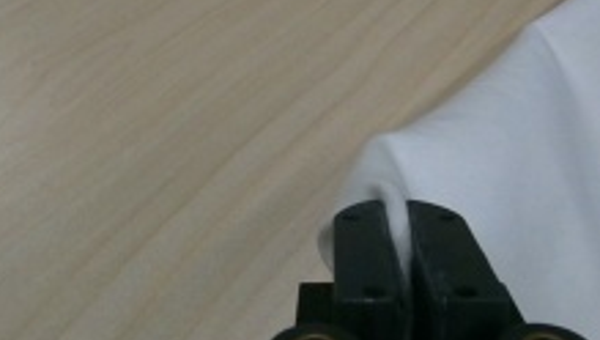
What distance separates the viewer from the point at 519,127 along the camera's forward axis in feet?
0.616

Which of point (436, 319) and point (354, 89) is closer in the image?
point (436, 319)

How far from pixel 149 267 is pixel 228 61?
0.269 ft

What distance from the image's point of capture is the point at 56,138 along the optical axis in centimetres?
20.3

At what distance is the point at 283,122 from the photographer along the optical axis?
20.1 cm

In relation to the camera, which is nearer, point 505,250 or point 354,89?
point 505,250

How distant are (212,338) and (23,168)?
8.7 centimetres

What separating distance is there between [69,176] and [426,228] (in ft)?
0.430

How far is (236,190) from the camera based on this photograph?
0.186 meters

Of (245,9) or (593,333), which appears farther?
(245,9)

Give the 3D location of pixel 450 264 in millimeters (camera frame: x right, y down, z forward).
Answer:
(22, 14, 86)

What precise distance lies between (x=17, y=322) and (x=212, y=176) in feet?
0.223

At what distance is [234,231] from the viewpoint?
0.178 metres

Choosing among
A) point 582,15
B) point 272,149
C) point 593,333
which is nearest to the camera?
point 593,333

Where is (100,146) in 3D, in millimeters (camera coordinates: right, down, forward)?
(-65, -7, 200)

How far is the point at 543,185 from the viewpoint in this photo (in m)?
0.176

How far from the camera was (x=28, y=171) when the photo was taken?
0.642ft

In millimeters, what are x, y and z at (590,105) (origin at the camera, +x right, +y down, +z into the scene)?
(98, -22, 194)

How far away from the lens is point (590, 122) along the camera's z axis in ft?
0.624

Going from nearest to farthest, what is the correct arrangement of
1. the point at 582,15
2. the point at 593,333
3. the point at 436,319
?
the point at 436,319
the point at 593,333
the point at 582,15

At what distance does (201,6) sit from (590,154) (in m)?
0.151

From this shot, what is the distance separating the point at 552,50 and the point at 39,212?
0.178 m

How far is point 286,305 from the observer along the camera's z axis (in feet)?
0.534
